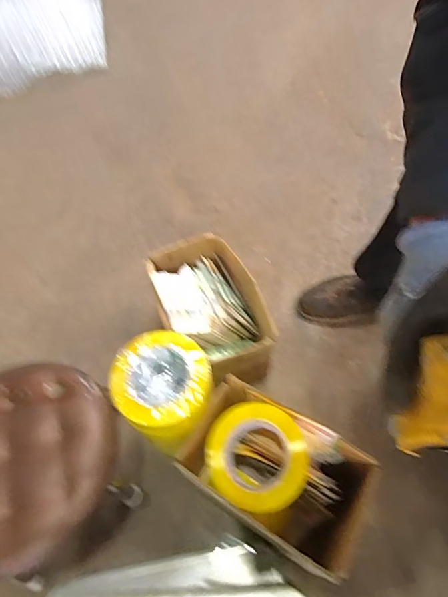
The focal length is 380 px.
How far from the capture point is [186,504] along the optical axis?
66.6 cm

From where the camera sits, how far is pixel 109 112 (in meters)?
1.349

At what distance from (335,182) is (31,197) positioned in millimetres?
878

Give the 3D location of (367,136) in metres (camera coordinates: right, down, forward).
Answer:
(0.467, -0.530, 1.224)

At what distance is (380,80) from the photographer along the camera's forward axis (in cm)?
137.0

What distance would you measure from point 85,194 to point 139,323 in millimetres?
469

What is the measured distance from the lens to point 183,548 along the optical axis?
0.623 m

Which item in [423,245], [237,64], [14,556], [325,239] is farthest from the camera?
[237,64]

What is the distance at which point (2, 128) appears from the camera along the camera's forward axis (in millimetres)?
1278

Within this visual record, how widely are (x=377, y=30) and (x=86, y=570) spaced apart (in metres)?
2.069

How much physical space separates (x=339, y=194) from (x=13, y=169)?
0.984 m

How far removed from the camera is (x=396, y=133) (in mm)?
1212

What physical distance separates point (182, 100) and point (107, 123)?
1.178 ft

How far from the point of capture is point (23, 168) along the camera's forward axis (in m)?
1.161

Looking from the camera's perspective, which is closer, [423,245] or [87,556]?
[423,245]

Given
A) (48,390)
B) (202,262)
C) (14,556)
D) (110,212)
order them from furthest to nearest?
(110,212), (202,262), (48,390), (14,556)

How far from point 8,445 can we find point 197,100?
55.69 inches

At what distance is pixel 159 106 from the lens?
1.464 metres

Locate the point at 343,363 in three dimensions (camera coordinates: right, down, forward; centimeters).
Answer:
(25.4, 13.8, 79.7)

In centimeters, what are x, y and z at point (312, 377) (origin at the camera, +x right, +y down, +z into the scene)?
(18.3, 16.4, 77.6)

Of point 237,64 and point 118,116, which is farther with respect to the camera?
point 237,64

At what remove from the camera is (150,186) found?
1.142m

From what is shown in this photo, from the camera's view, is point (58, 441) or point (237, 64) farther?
point (237, 64)
